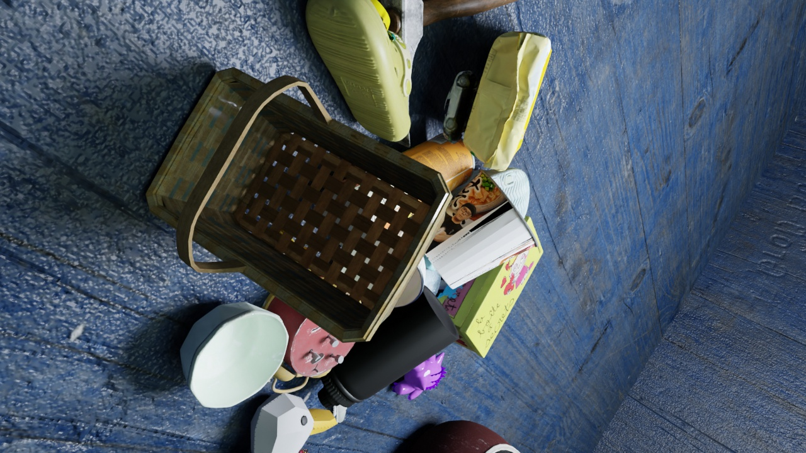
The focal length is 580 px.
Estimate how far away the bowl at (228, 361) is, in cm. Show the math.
Edge pixels: (180, 349), (286, 349)
Physical size across the view ≈ 11.4 cm
Apparent size = 286 − 180 = 106 px
Depth = focal length × physical size ÷ apparent size = 580 × 11.4 ÷ 106 = 62.4 cm
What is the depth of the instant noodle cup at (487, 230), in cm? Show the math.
Edge pixels: (426, 254), (528, 202)
Physical size across the view ≈ 14.9 cm
Apparent size = √((528 − 426)² + (254 − 202)²) = 114 px
Depth = focal length × physical size ÷ apparent size = 580 × 14.9 ÷ 114 = 75.8 cm
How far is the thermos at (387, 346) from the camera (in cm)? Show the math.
Edge pixels: (318, 397), (446, 310)
Physical size across the view ≈ 20.8 cm
Apparent size = √((446 − 318)² + (397 − 310)²) = 155 px
Depth = focal length × physical size ÷ apparent size = 580 × 20.8 ÷ 155 = 77.8 cm
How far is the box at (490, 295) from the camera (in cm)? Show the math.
Edge pixels: (540, 246), (478, 355)
Physical size across the view ≈ 20.8 cm
Apparent size = √((540 − 478)² + (355 − 246)²) = 125 px
Depth = focal length × physical size ÷ apparent size = 580 × 20.8 ÷ 125 = 96.5 cm
